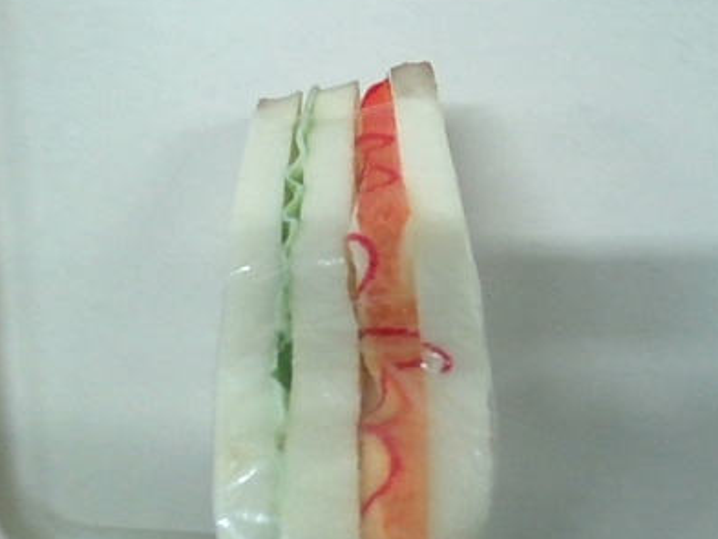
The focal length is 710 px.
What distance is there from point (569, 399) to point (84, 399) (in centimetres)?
17.0

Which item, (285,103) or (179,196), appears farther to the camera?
(179,196)

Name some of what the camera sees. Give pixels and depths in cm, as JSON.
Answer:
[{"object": "sandwich", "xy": [353, 386], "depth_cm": 11.9}]

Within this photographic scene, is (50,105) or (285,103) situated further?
(50,105)

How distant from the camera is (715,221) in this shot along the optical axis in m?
0.220

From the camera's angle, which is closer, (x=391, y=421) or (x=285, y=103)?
(x=391, y=421)

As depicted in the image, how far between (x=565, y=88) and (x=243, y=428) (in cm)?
15.3

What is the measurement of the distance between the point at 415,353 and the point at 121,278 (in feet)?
0.503

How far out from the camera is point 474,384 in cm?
12.0

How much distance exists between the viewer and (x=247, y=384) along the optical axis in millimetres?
123

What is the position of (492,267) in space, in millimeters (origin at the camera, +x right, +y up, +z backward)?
(44, 0, -231)

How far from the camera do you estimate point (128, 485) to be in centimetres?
26.2

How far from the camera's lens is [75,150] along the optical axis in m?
0.238

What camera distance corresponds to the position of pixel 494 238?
0.229m

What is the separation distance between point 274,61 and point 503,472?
0.158 m

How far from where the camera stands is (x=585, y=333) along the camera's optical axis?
9.15 inches

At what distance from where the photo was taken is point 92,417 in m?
0.257

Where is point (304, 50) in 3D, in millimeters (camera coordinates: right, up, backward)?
(-16, 67, -224)
